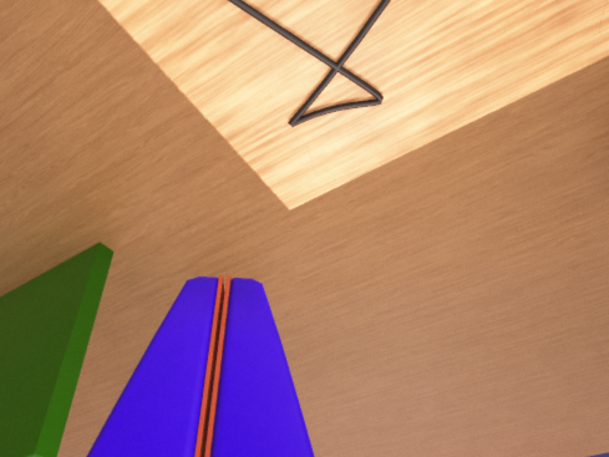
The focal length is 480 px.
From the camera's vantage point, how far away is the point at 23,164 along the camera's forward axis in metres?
1.436

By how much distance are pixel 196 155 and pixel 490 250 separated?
3.756 ft

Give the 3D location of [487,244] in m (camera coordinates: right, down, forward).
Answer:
(0.681, 0.061, 1.825)

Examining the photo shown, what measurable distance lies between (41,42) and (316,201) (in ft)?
2.926

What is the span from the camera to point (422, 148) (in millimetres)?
1481

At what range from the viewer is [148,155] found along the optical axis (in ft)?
4.715

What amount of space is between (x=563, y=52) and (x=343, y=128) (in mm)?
161

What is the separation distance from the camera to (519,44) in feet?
1.117

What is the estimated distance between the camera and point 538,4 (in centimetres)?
32.1

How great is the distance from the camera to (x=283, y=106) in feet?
1.195

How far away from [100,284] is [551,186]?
153.8cm

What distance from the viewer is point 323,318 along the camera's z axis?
2129 millimetres

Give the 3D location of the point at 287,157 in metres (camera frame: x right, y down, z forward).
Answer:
(-0.014, -0.058, 0.399)

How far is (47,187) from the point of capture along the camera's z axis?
1504 millimetres

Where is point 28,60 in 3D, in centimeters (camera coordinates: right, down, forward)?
(-69.6, -42.3, 120.4)

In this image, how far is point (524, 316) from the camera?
2.206m
